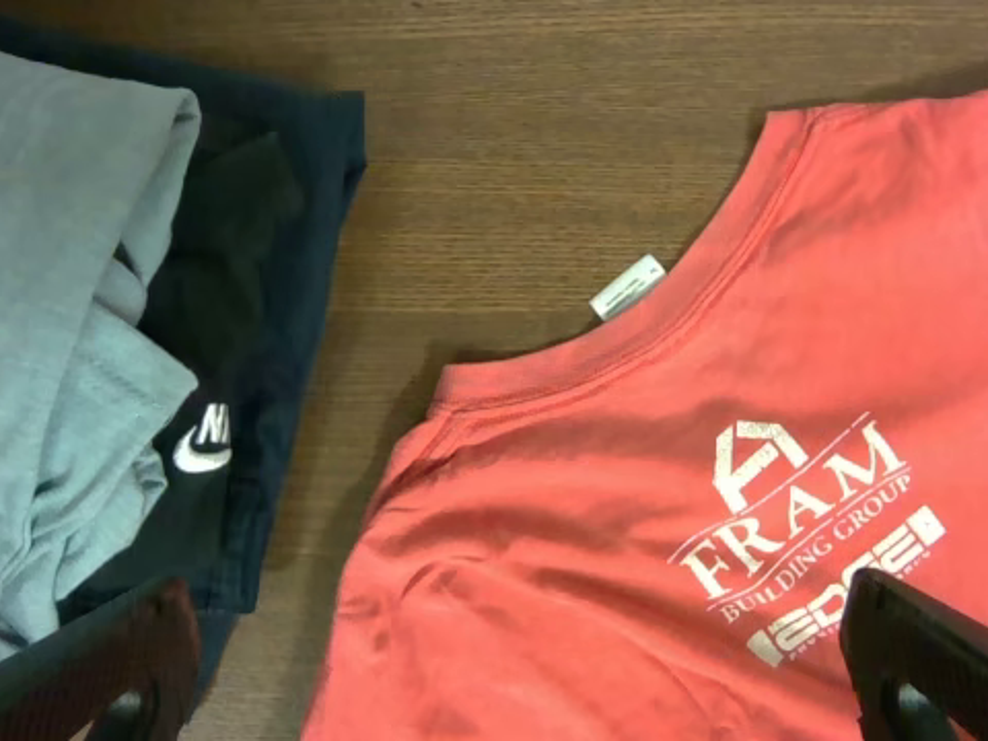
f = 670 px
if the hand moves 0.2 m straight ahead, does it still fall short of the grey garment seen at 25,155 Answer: No.
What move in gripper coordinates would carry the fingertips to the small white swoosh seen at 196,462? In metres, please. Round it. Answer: 0.11 m left, then 0.06 m down, then 0.13 m forward.
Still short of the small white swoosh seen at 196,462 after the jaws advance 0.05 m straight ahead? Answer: Yes.
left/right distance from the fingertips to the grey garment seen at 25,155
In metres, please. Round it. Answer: 0.15 m left.
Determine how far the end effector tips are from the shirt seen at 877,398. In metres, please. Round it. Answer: 0.24 m.
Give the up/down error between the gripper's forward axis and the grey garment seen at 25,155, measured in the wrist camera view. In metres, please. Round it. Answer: 0.04 m up.
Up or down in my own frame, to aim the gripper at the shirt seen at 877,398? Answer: Down.
